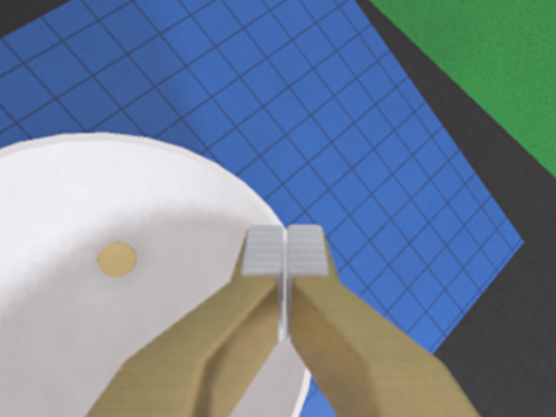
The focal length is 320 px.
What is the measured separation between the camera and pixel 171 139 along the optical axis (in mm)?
196

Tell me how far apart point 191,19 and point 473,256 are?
0.266 metres

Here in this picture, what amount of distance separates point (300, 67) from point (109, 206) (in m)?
0.151

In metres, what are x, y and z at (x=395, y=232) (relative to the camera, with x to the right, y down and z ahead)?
(0.087, 0.018, 0.230)

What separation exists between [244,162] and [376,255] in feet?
0.374

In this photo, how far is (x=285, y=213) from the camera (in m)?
0.210

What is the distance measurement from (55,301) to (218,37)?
0.183 meters

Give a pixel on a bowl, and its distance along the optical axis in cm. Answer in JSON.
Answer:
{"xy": [76, 318], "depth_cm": 17.2}

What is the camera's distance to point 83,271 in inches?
6.83

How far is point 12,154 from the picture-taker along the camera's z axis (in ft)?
0.381

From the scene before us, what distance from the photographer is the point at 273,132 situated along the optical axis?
0.213 meters

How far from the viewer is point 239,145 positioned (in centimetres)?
20.6

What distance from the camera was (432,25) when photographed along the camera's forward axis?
1.061 metres

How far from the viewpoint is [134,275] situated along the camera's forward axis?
180 mm

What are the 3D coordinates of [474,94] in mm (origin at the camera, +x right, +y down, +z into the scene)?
(680, -391, 1084)

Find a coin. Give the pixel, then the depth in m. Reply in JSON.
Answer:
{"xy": [116, 259], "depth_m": 0.175}
